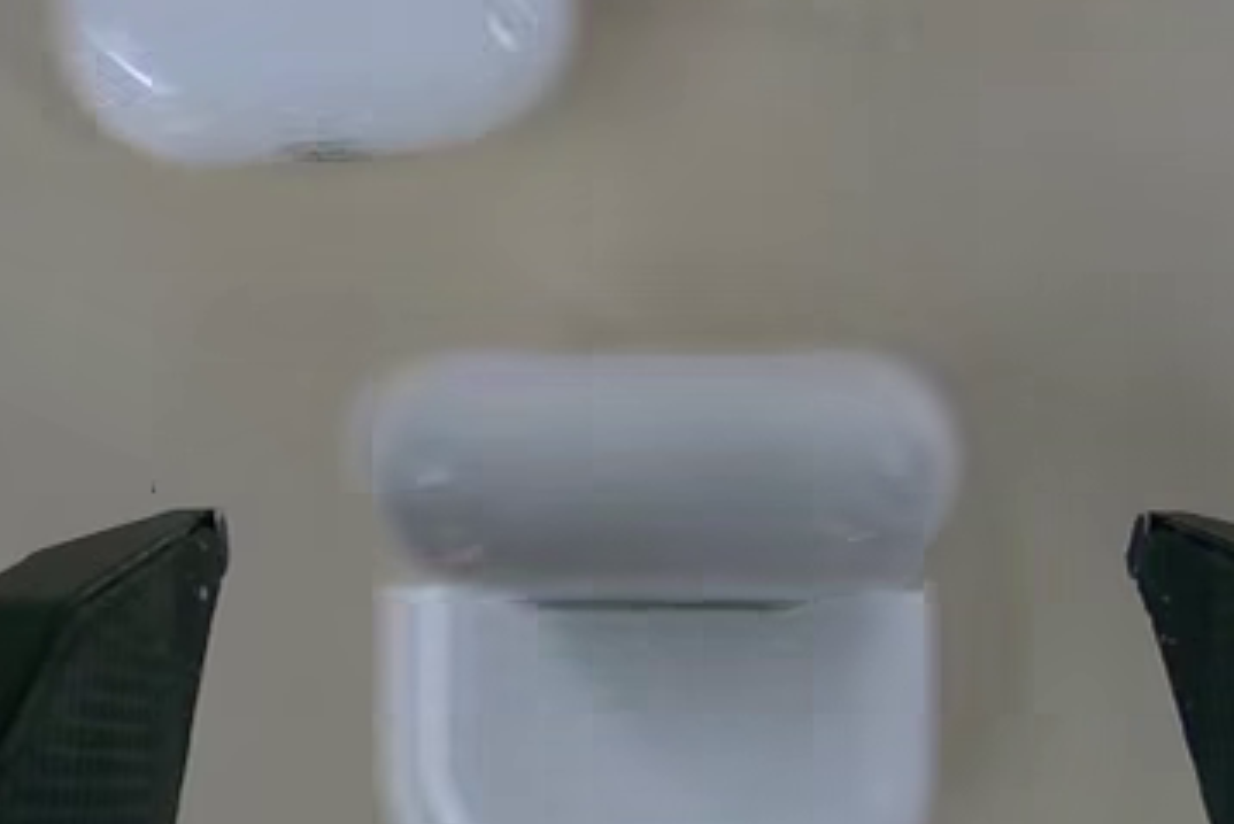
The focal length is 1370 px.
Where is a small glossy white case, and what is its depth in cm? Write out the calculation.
Location: (660, 639)
Opposite edges: (377, 634), (928, 634)
Apparent size = 928 − 377 = 551 px
Real size ≈ 4.7 cm
Distance = focal length × real size ÷ apparent size = 1370 × 4.7 ÷ 551 = 11.7 cm
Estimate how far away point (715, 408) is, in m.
0.105
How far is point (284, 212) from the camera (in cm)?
12.9
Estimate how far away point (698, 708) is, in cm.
11.5
